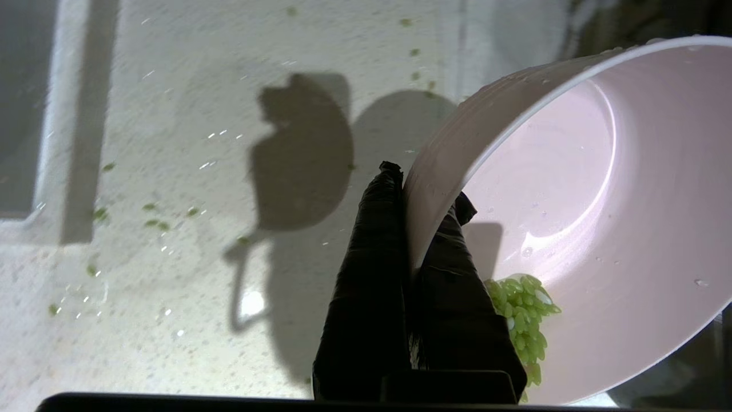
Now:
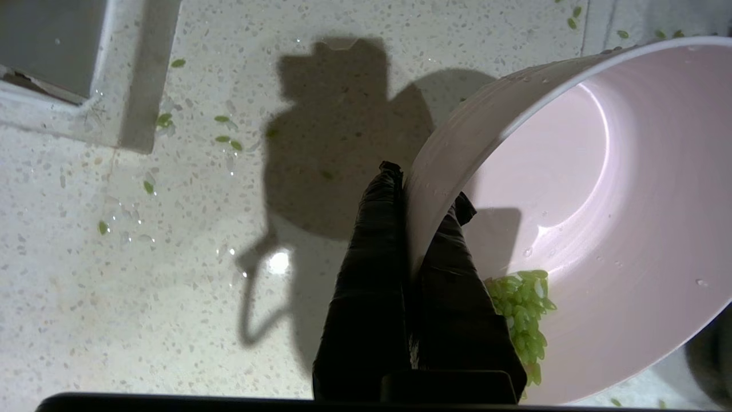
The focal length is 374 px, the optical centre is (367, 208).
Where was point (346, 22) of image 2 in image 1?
[247, 117]
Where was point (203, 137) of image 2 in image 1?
[135, 223]
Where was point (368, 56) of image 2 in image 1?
[267, 141]
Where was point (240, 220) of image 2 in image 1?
[173, 287]
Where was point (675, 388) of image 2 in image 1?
hidden
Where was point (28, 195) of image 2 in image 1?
out of view
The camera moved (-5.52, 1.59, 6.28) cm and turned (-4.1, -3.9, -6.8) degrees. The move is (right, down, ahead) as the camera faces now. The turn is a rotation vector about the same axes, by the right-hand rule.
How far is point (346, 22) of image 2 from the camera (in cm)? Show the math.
Same point in image 1: (247, 117)
Lens distortion: small
Corrected for the turn = (247, 117) rotated by (4.1, 3.9, 6.8) degrees = (285, 78)
Disparity in x = 285 − 346 = -61 px
Pixels from centre = 285 − 367 = -82 px
Depth = (focal length × move right − pixels from centre × move ahead) / disparity = (374 × (-5.52) − (-82) × 6.28) / (-61) = (-2064.48 − (-514.96)) / (-61) = -1549.52 / (-61) = 25.4 cm
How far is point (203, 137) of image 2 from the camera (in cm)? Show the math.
Same point in image 1: (135, 223)
Lens distortion: small
Corrected for the turn = (135, 223) rotated by (4.1, 3.9, 6.8) degrees = (170, 171)
Disparity in y = 171 − 137 = 34 px
Pixels from centre = 171 − 208 = -37 px
Depth = (focal length × move down − pixels from centre × move ahead) / disparity = (374 × 1.59 − (-37) × 6.28) / 34 = (594.66 − (-232.36)) / 34 = 827.02 / 34 = 24.3 cm
